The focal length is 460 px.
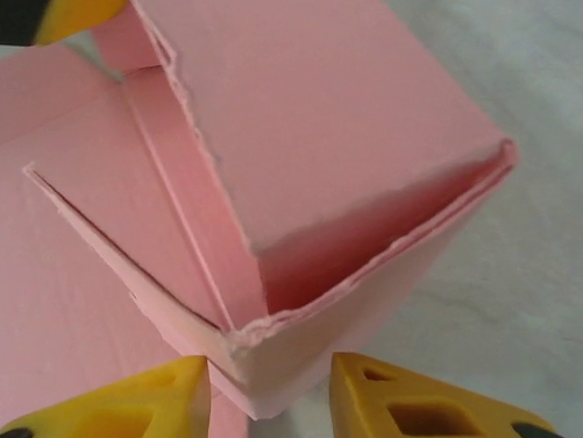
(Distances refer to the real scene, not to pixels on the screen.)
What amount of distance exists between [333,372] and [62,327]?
0.125 m

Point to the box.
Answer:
(303, 78)

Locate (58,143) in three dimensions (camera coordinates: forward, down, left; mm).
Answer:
(195, -33, 103)

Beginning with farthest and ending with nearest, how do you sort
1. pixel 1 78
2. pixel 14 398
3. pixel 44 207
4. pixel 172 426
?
pixel 1 78, pixel 44 207, pixel 14 398, pixel 172 426

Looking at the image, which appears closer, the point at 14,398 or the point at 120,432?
the point at 120,432

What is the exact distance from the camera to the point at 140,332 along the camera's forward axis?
168 mm

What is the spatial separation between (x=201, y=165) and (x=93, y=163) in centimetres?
4.8

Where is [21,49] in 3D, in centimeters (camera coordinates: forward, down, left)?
(21.2, -8.3, 13.2)

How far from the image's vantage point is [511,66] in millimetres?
198

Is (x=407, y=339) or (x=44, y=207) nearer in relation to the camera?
(x=407, y=339)

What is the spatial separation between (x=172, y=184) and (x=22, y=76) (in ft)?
0.321

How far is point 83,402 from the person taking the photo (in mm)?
71

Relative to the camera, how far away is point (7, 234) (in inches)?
7.19

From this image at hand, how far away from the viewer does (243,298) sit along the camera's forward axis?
0.170 metres

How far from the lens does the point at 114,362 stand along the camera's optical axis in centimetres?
16.5

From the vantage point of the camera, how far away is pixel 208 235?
17.9 cm

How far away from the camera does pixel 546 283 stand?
0.169 metres

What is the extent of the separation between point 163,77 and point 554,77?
0.553 ft
